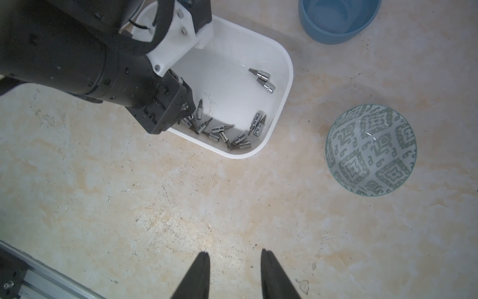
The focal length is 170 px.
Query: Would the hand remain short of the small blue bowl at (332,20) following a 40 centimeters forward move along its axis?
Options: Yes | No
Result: No
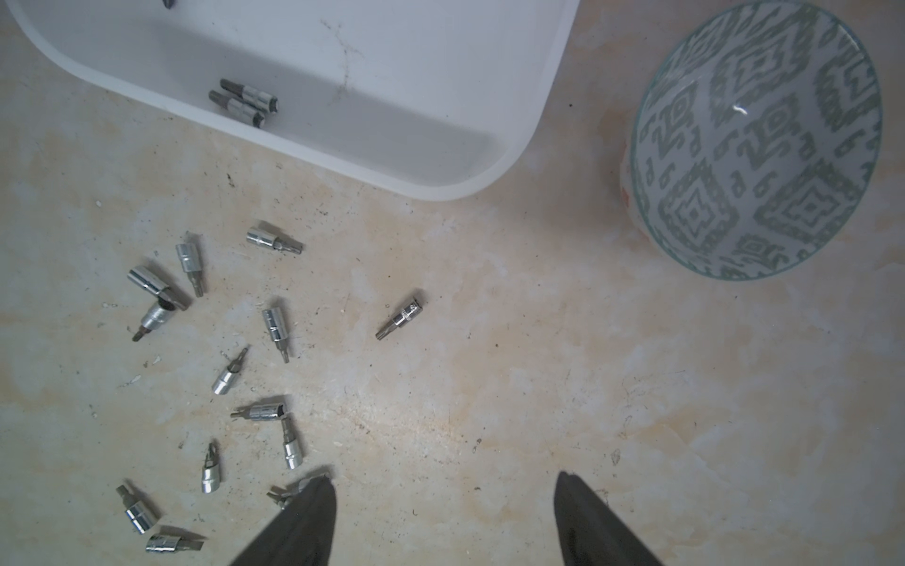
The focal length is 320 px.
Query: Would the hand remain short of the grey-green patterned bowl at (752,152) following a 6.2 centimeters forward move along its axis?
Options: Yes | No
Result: Yes
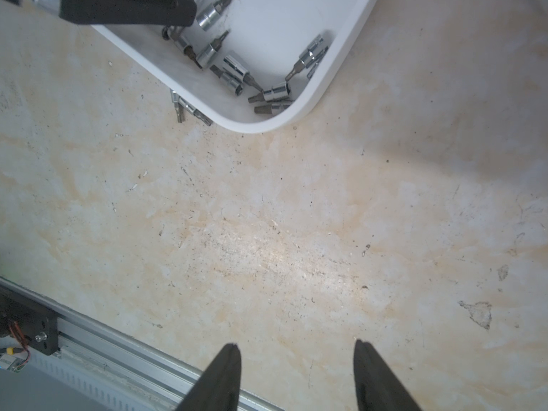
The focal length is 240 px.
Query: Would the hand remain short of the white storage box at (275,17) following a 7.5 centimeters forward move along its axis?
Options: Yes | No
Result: Yes
